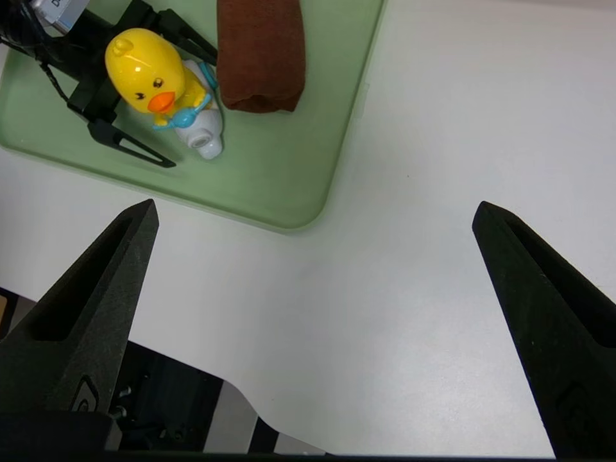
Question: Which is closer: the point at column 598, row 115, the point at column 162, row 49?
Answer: the point at column 162, row 49

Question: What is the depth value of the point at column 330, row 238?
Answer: 14.2 inches

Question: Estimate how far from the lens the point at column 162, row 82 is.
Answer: 11.4 inches

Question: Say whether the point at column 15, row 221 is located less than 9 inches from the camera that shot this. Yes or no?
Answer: no

